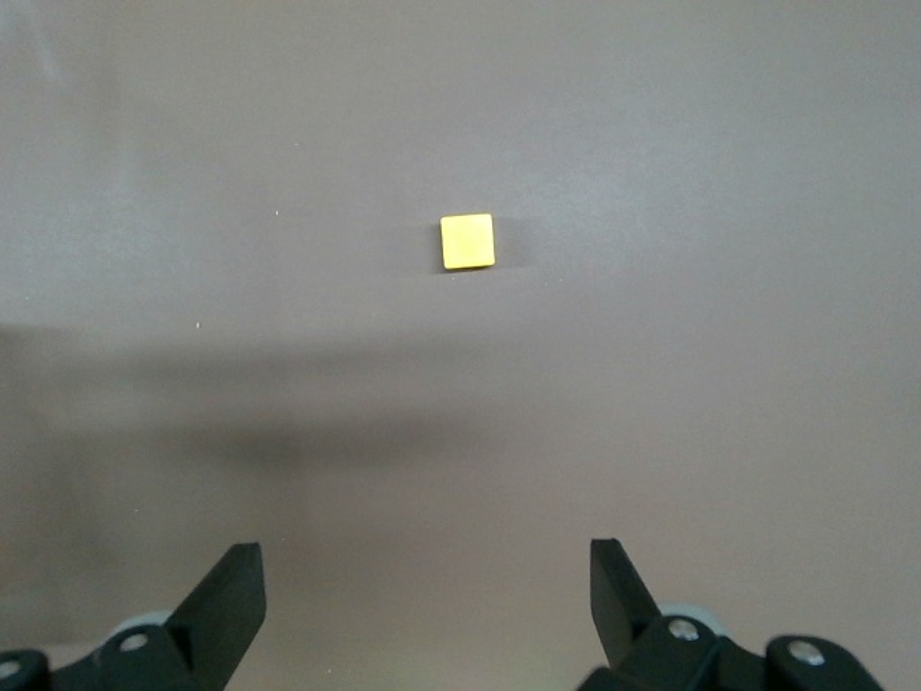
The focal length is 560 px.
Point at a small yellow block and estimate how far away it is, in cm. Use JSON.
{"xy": [468, 248], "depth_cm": 55.3}
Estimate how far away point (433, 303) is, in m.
0.604
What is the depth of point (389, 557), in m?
0.651
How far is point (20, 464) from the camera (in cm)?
65.8
